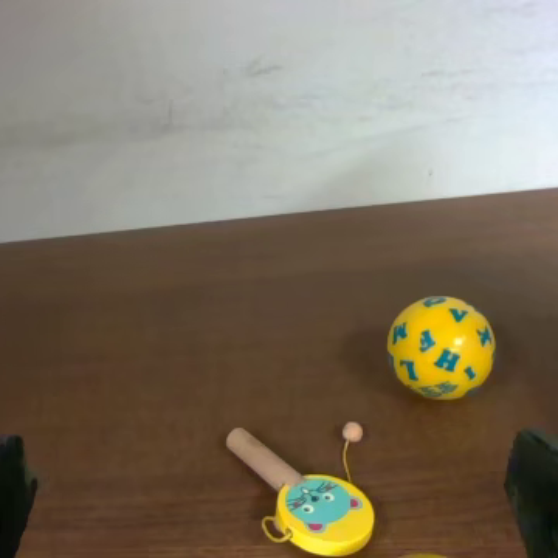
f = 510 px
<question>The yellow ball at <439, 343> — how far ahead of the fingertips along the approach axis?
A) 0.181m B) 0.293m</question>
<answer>A) 0.181m</answer>
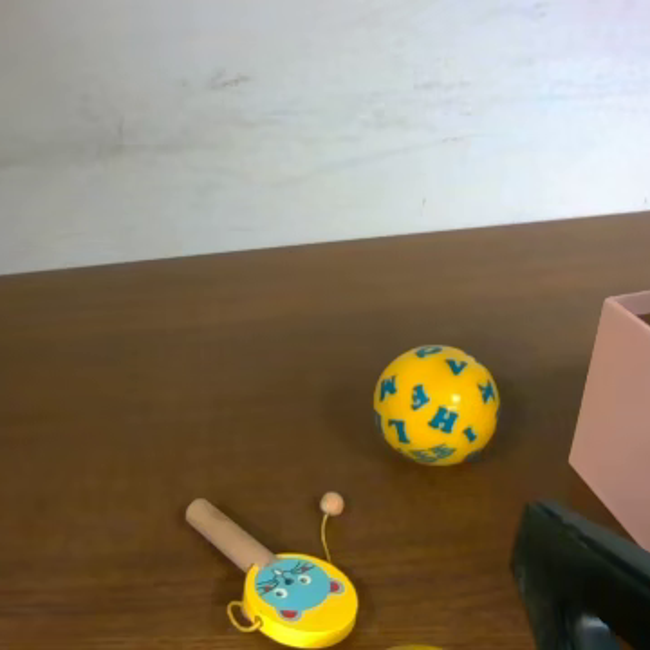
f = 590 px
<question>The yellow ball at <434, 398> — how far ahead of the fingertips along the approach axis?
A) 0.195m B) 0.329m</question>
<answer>A) 0.195m</answer>
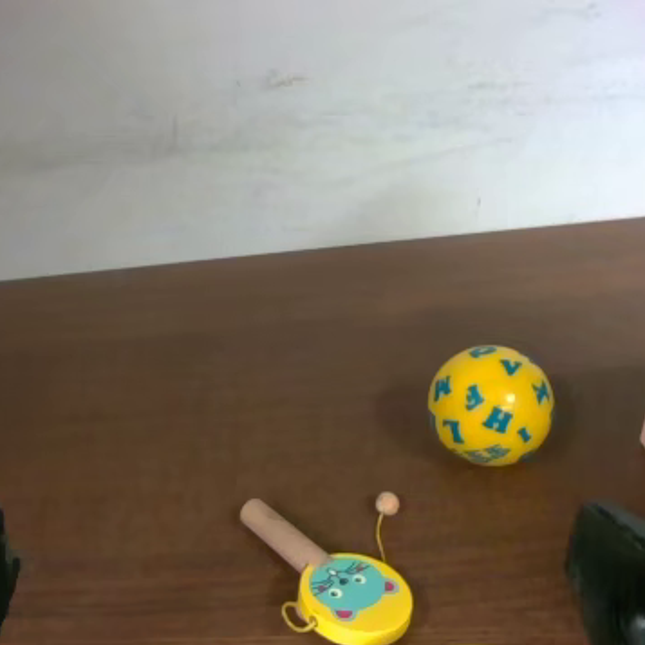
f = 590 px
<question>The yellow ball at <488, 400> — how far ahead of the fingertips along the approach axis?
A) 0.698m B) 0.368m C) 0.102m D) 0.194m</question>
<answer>D) 0.194m</answer>
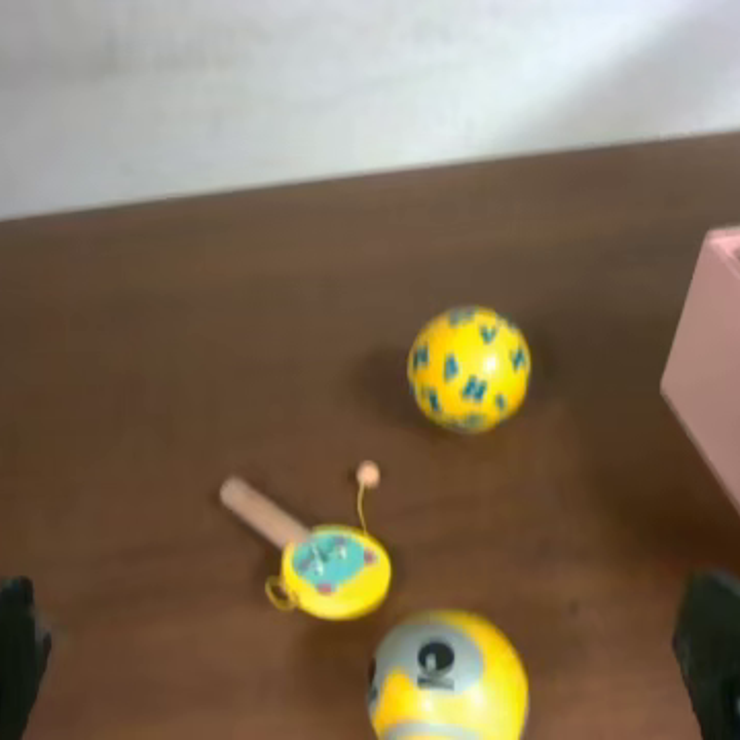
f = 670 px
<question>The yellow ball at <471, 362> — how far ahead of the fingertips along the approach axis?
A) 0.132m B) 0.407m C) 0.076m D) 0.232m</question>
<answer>D) 0.232m</answer>
